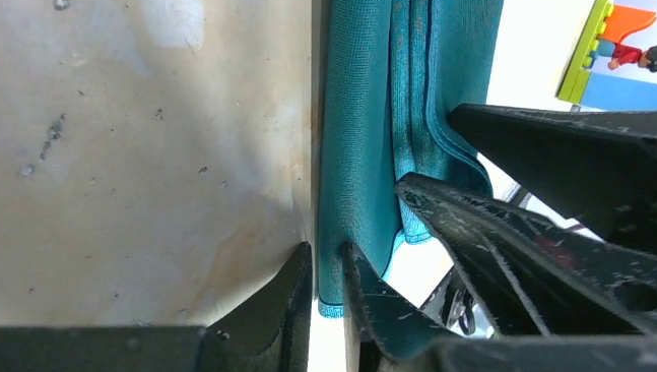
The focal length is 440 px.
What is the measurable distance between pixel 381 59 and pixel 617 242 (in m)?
0.116

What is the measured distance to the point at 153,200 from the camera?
9.2cm

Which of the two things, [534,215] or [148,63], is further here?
[534,215]

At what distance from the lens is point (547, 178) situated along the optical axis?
16.1cm

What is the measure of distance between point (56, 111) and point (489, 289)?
0.137 metres

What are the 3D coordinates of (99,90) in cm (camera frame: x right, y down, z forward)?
(-3.9, -1.6, 7.4)

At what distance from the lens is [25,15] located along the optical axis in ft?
0.201

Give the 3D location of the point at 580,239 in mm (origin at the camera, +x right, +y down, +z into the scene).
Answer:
(67, 14, 116)

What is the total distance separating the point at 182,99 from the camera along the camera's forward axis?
8.8 cm

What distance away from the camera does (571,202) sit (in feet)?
0.535

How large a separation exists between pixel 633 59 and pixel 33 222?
0.513 meters

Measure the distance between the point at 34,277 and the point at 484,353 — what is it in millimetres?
78

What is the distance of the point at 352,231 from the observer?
148 millimetres

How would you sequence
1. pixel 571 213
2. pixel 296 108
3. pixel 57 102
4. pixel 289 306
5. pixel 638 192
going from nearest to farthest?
1. pixel 57 102
2. pixel 289 306
3. pixel 296 108
4. pixel 638 192
5. pixel 571 213

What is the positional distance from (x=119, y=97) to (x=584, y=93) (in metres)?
0.458

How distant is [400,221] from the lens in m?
0.193

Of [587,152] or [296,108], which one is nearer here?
[296,108]

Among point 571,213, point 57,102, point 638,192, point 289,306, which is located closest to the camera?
point 57,102

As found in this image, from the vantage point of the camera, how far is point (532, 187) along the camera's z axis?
0.558ft

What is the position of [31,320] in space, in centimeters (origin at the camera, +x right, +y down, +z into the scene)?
(-5.5, 2.5, 8.0)

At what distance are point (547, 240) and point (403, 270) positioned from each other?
5.63 inches

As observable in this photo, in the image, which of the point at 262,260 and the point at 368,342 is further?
the point at 262,260

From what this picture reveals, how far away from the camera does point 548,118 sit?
14.4cm
